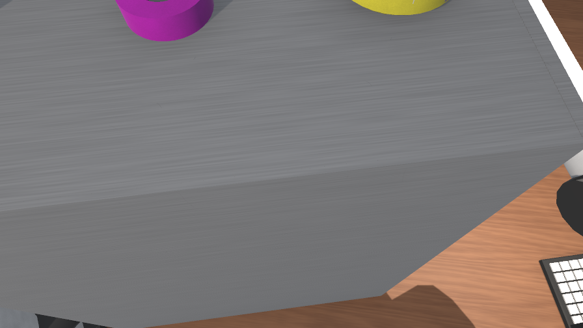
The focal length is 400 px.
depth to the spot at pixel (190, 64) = 9.7 inches
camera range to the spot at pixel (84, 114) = 9.1 inches
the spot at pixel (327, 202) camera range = 10.1 inches
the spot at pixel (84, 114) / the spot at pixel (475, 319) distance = 29.3 inches
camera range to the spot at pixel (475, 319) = 28.8 inches
